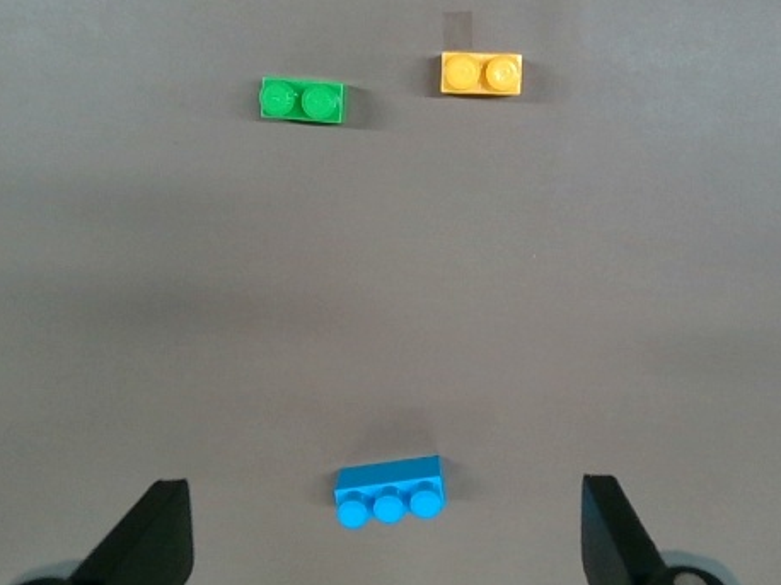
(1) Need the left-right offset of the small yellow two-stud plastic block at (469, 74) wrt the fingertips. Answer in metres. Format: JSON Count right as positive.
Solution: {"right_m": 0.039}
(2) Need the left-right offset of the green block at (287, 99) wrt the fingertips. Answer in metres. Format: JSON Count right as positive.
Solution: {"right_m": -0.099}
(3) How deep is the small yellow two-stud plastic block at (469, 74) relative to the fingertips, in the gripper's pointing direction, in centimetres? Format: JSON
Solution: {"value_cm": 35.2}
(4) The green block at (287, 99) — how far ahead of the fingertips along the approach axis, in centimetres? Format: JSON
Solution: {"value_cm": 34.6}
